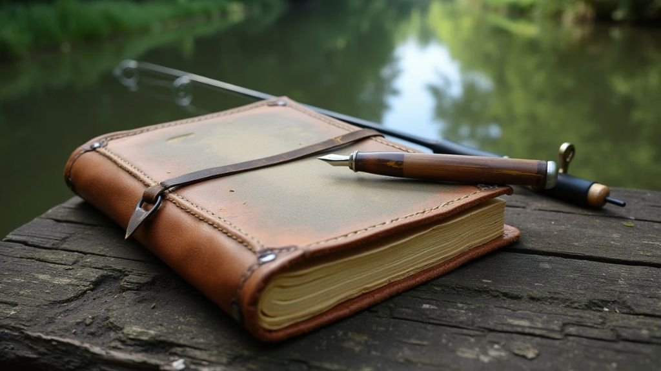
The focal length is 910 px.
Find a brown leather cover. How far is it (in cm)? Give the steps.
Position in the image: (263, 203)
Edge pixels: (64, 177), (518, 236)
Size in the image = sqrt((518 - 64)^2 + (236 - 177)^2) = 458 px
Actual size ≈ 24.1 cm
Depth = focal length * actual size / size in the image = 910 * 24.1 / 458 = 47.9 cm
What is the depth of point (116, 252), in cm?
51.6
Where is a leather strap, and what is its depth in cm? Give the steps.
Position in the image: (236, 168)
Edge pixels: (131, 216), (379, 133)
Size in the image = sqrt((379 - 131)^2 + (216 - 133)^2) = 262 px
Actual size ≈ 14.6 cm
Depth = focal length * actual size / size in the image = 910 * 14.6 / 262 = 50.7 cm
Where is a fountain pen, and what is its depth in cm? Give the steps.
Position in the image: (450, 168)
Edge pixels: (320, 159), (556, 174)
Size in the image = sqrt((556 - 320)^2 + (174 - 159)^2) = 236 px
Actual size ≈ 12.7 cm
Depth = focal length * actual size / size in the image = 910 * 12.7 / 236 = 49.0 cm
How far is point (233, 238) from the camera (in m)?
0.44
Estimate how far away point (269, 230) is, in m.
0.45
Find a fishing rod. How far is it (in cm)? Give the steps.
Position in the image: (447, 146)
Edge pixels: (117, 67), (621, 202)
Size in the image = sqrt((621 - 117)^2 + (202 - 67)^2) = 522 px
Actual size ≈ 35.4 cm
Depth = focal length * actual size / size in the image = 910 * 35.4 / 522 = 61.7 cm
